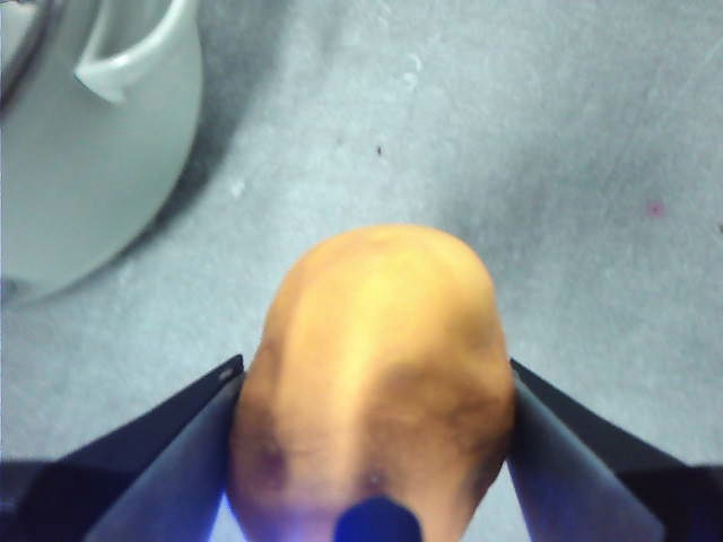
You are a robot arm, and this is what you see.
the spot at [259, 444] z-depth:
96 mm
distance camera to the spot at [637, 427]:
276 mm
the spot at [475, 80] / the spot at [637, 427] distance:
216 mm
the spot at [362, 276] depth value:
97 mm
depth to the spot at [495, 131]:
300 mm
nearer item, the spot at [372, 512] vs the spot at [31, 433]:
the spot at [372, 512]
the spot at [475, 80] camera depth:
305 mm
